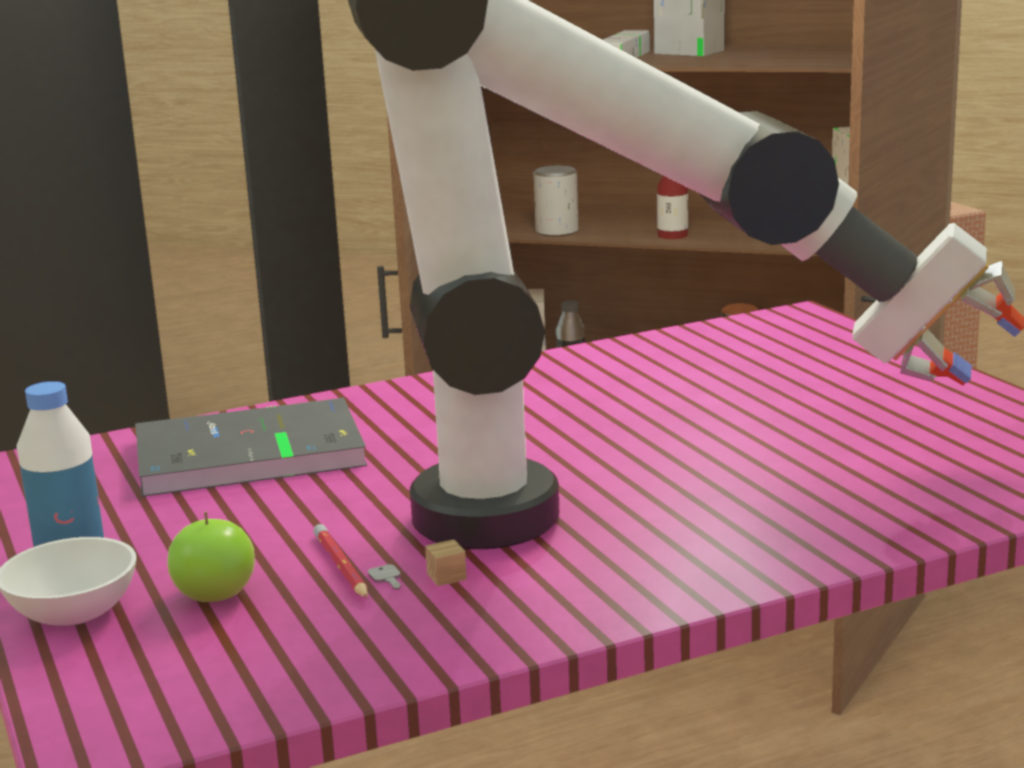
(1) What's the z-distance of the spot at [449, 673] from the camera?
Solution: 1.041 m
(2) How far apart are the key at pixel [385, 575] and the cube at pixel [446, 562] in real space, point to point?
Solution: 0.052 m
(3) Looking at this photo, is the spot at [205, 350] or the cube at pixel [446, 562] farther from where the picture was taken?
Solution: the spot at [205, 350]
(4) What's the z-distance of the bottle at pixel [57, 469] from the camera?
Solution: 1.186 m
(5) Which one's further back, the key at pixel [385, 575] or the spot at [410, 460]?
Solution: the spot at [410, 460]
